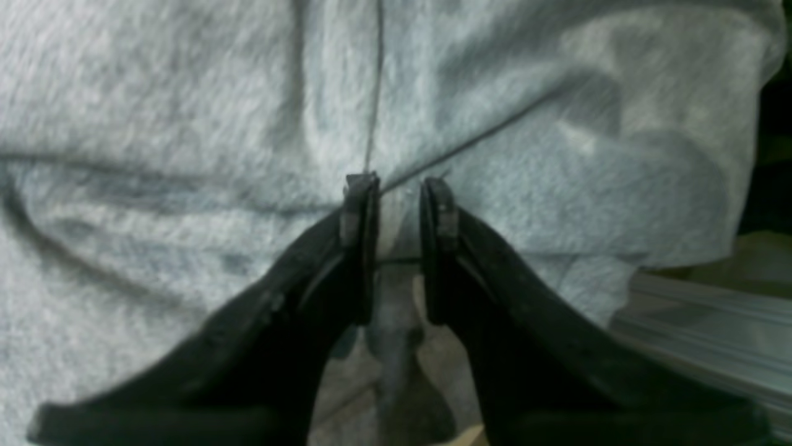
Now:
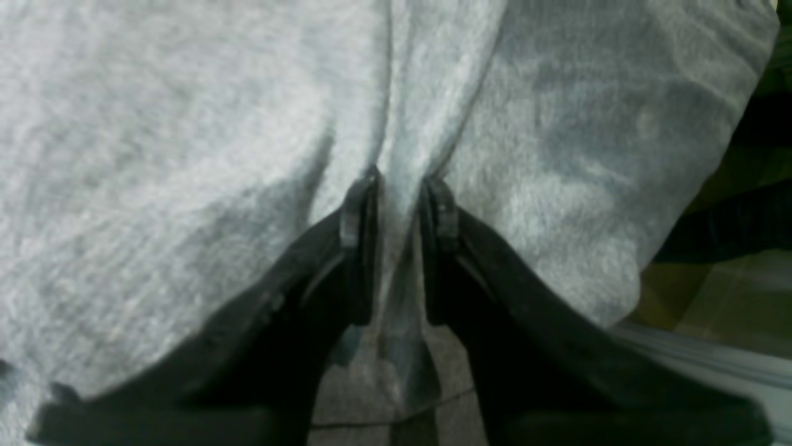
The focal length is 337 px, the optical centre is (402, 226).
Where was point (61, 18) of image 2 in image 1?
out of view
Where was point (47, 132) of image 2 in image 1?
out of view
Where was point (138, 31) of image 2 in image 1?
out of view
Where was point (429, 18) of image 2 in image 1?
out of view
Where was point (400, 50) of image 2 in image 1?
out of view
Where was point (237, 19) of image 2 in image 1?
out of view
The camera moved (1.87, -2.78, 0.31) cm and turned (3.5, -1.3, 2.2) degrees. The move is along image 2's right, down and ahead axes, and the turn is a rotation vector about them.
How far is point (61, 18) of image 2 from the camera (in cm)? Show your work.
Same point in image 1: out of view, so can't triangulate
Estimated depth: about 9.4 cm
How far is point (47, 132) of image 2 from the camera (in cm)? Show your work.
Same point in image 1: out of view, so can't triangulate
Estimated depth: about 9.2 cm
